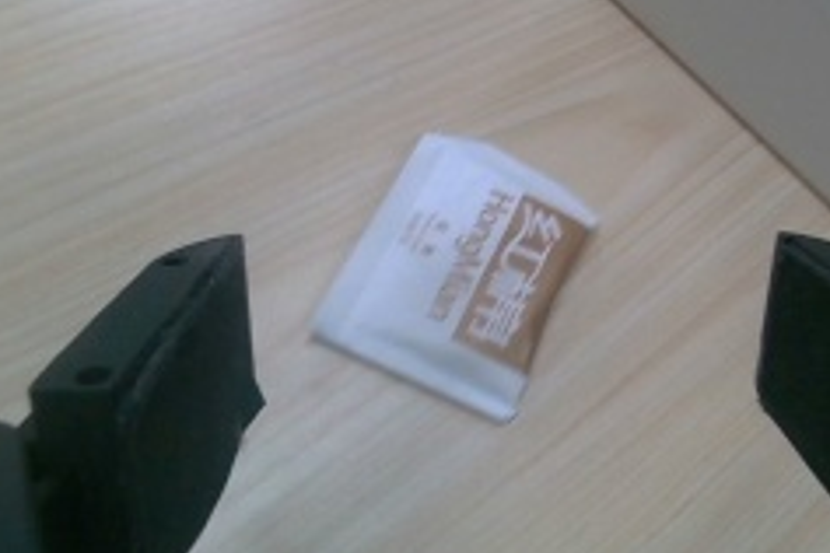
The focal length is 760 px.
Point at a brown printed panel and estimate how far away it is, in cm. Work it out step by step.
Location: (523, 285)
Endpoints: (487, 266), (554, 296)
Size in the image = sqrt((554 - 487)**2 + (296 - 266)**2) = 73 px
Actual size ~ 1.8 cm
Distance = focal length * actual size / size in the image = 760 * 1.8 / 73 = 18.7 cm
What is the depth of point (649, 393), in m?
0.18
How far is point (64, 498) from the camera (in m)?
0.07
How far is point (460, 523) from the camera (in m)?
0.16
